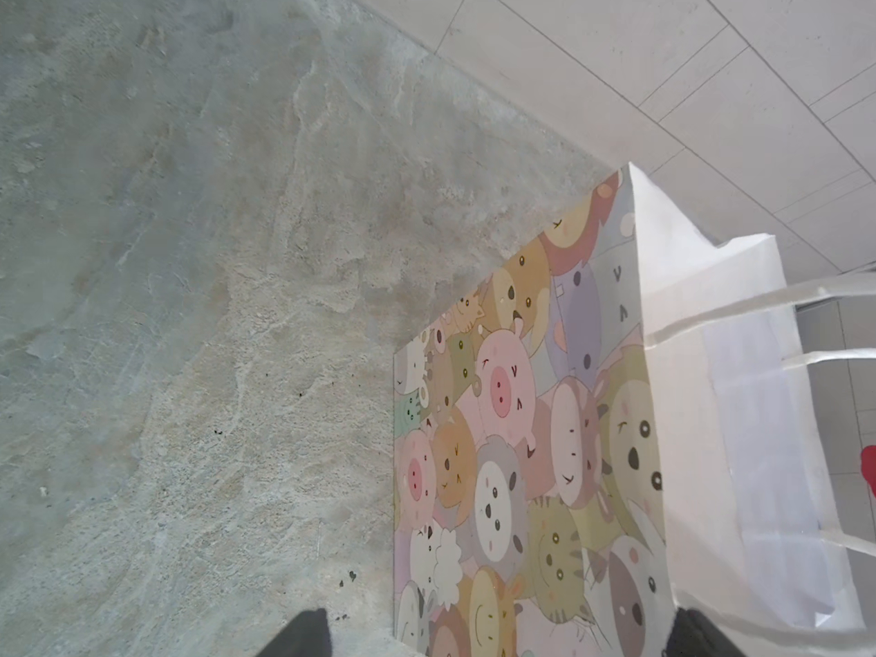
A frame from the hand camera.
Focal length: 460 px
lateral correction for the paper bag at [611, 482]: Right 4 centimeters
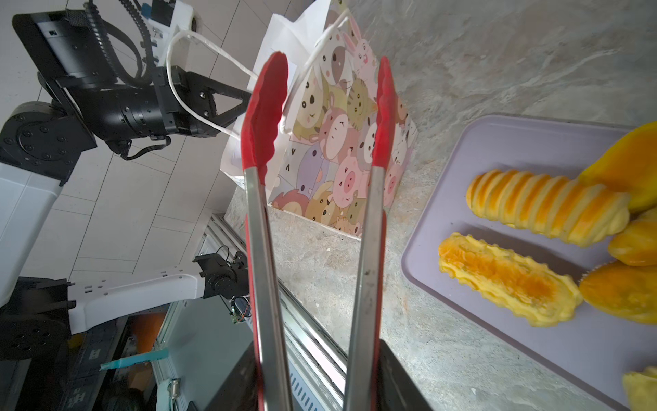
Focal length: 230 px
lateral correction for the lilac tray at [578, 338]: Right 30 centimeters
